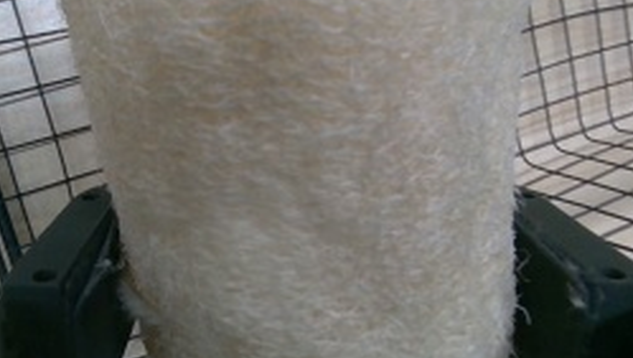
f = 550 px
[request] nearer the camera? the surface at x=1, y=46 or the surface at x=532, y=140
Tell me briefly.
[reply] The surface at x=1, y=46 is nearer.
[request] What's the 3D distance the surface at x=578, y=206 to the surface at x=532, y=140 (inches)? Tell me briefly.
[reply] That's roughly 1.3 in.
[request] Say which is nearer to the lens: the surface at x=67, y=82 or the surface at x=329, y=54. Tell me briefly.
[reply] The surface at x=329, y=54 is in front.
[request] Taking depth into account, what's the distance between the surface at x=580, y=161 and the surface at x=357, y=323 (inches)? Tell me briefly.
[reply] It comes to 6.8 in.
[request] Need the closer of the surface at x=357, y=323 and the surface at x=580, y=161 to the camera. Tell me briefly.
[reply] It's the surface at x=357, y=323.
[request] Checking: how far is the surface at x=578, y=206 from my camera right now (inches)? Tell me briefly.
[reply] Around 8.5 in.
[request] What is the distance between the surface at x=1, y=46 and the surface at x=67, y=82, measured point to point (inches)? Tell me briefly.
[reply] I'd say 0.7 in.
